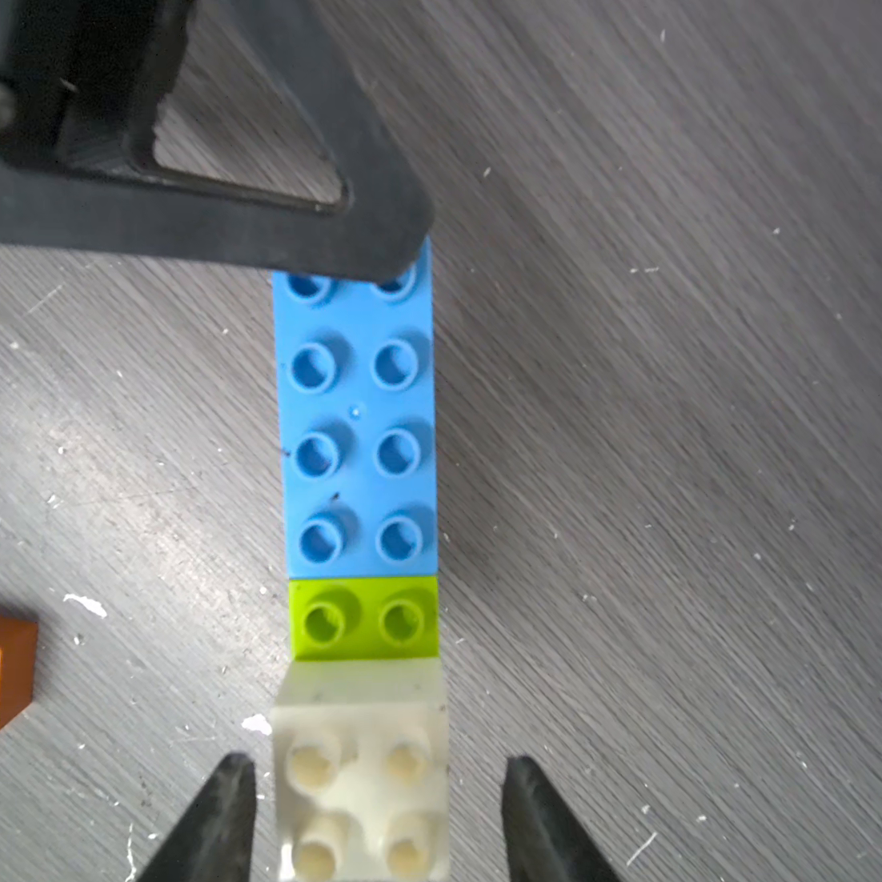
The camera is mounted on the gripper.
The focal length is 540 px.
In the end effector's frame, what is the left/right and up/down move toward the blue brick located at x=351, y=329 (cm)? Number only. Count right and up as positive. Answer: (-1.5, 6.5)
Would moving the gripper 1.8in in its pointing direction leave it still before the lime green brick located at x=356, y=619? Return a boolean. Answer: false
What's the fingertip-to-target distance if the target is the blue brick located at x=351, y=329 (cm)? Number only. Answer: 7.8
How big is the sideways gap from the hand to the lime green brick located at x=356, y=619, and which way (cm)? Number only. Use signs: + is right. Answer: -1.5
